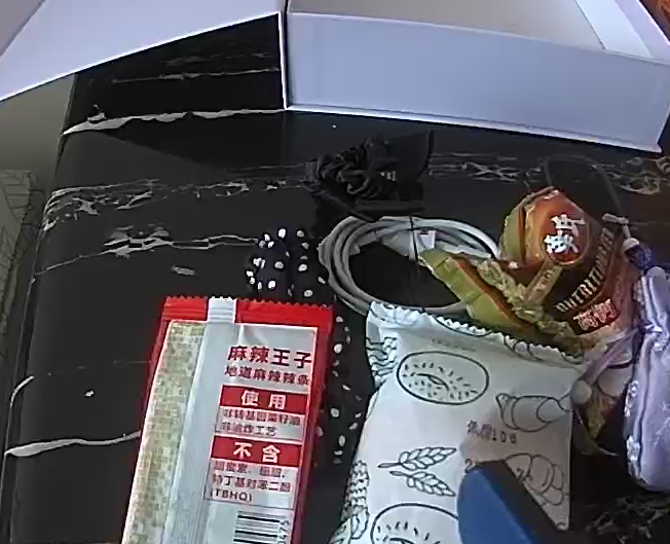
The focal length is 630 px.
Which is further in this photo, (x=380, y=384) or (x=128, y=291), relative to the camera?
(x=128, y=291)

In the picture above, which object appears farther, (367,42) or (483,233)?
(367,42)

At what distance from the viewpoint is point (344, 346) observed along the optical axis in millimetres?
215

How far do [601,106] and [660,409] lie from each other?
19.6 centimetres

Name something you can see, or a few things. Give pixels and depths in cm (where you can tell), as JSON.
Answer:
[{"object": "red snack packet", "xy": [211, 507], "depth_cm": 18.0}, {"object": "black scrunchie", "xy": [375, 173]}, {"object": "white cable", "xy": [375, 250]}, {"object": "brown cereal packet", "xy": [570, 270], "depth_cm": 19.7}, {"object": "open white box", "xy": [468, 24]}, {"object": "white patterned packet", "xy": [437, 466], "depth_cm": 17.1}]

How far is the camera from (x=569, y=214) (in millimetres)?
208

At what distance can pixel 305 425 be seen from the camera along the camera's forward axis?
0.20 meters

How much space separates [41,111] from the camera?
29.67 inches

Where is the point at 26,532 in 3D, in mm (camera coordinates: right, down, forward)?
(-103, 91, 185)

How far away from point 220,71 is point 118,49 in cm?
6.6

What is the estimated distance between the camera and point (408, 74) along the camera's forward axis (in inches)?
12.57

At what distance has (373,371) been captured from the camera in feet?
0.70

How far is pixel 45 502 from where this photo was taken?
19.3cm

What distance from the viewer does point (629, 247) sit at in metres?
0.22

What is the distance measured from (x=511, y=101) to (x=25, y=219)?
0.58 meters

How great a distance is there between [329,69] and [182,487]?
0.23 m

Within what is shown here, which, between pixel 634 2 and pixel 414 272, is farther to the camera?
pixel 634 2

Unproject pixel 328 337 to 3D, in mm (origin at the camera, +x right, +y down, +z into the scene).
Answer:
(-2, 22, 214)
